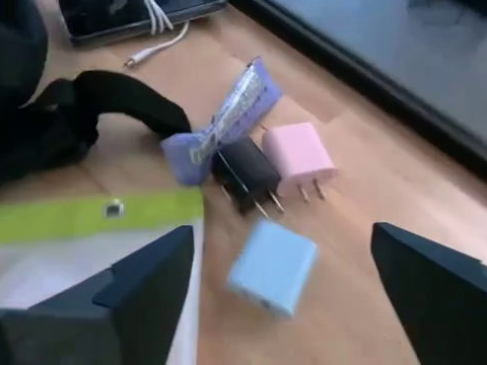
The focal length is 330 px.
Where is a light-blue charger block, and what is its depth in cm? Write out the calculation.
Location: (275, 268)
Edge pixels: (257, 301), (292, 232)
Span in pixels = sqrt((292 - 257)^2 + (301 - 232)^2) = 77 px
Physical span ≈ 4.5 cm
Distance from the camera = focal length * physical span / span in pixels = 330 * 4.5 / 77 = 19.3 cm
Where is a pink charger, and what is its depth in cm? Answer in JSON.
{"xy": [300, 156], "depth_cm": 22.5}
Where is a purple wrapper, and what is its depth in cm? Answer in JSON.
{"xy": [229, 113], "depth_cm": 24.0}
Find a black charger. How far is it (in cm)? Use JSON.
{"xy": [250, 176], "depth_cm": 21.2}
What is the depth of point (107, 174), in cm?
23.0
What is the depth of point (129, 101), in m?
0.212
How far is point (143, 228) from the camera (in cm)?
21.4
